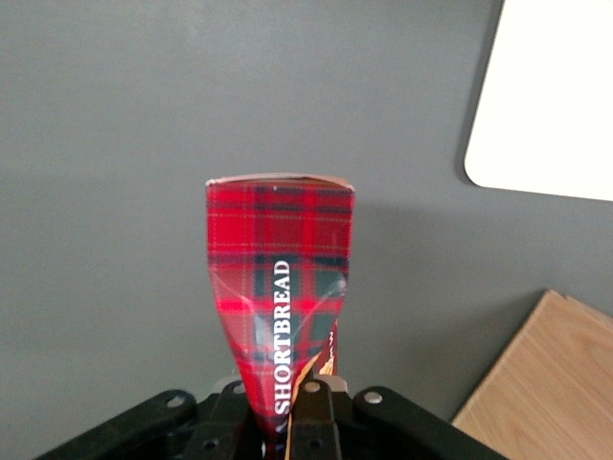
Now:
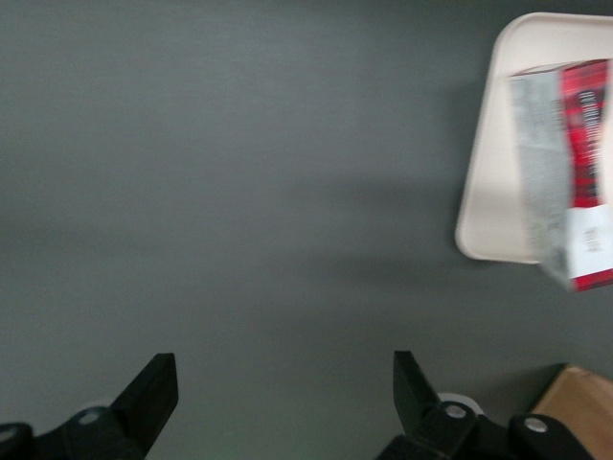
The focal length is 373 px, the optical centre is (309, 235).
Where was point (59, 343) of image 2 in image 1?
[59, 278]
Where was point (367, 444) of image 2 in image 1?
[372, 375]
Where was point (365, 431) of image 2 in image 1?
[371, 363]
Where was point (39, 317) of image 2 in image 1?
[38, 249]
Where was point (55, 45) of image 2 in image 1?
out of view
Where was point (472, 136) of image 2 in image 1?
[487, 67]
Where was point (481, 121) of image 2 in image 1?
[496, 53]
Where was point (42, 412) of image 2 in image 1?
[34, 357]
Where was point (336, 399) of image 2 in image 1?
[346, 330]
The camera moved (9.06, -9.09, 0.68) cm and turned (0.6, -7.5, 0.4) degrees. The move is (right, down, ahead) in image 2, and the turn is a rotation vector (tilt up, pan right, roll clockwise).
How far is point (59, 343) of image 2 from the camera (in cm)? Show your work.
Match in image 1: (59, 278)
Lens distortion: small
With the camera's turn undone = (59, 278) rotated by (-0.6, 7.5, -0.4) degrees = (124, 280)
Shift in x = 124 − 59 = 65 px
Pixels from centre = 124 − 309 = -185 px
Depth = (focal length × move right − pixels from centre × move ahead) / shift = (373 × 9.06 − (-185) × 0.68) / 65 = (3379.38 − (-125.8)) / 65 = 3505.18 / 65 = 53.9 cm
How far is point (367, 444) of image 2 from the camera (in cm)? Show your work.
Match in image 1: (372, 375)
Lens distortion: small
With the camera's turn undone = (372, 375) rotated by (-0.6, 7.5, -0.4) degrees = (425, 383)
Shift in y = 383 − 444 = -61 px
Pixels from centre = 383 − 235 = 148 px
Depth = (focal length × move down − pixels from centre × move ahead) / shift = (373 × (-9.09) − 148 × 0.68) / (-61) = (-3390.57 − 100.64) / (-61) = -3491.21 / (-61) = 57.2 cm
